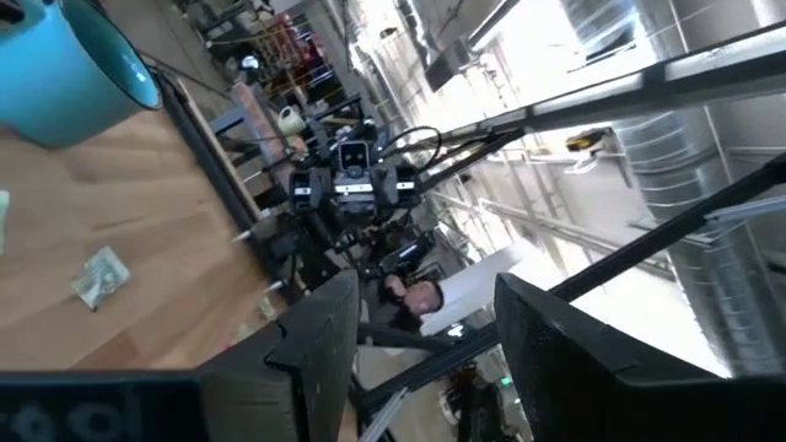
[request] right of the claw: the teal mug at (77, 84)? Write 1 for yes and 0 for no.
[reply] 0
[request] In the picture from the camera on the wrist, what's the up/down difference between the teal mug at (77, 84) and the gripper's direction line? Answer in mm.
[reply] 54 up
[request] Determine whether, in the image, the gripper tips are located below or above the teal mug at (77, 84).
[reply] below
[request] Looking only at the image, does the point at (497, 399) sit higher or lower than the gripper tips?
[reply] lower
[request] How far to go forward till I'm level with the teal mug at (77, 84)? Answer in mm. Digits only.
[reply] 247
